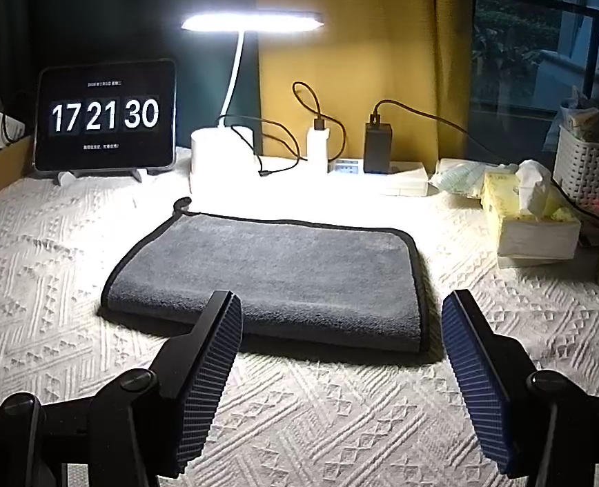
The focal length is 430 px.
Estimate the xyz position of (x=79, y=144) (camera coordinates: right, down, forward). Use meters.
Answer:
(-0.365, -0.148, 0.617)

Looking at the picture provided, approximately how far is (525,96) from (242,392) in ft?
8.917

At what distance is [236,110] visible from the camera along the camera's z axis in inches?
26.48

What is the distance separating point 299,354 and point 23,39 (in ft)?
2.432

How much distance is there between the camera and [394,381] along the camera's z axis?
1.056 ft

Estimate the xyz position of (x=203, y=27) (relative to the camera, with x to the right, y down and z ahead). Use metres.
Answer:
(-0.109, -0.228, 0.408)

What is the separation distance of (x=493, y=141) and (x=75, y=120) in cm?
69.1

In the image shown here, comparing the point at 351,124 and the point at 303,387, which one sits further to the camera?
the point at 351,124

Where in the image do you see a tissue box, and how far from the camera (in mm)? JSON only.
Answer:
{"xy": [531, 211], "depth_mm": 387}

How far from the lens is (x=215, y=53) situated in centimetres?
61.5

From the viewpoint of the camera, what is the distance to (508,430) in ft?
0.226

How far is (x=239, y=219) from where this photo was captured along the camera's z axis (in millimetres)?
531

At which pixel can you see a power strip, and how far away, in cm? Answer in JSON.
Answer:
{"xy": [382, 176], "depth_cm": 60.2}

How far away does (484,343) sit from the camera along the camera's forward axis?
0.090 metres

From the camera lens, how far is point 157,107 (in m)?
0.633

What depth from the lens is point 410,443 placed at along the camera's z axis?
0.886 feet

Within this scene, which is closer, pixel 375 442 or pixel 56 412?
pixel 56 412

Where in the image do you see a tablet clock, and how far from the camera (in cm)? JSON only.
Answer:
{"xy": [106, 116], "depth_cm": 62.1}

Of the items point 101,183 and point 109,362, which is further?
point 101,183

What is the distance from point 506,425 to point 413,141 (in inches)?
23.74
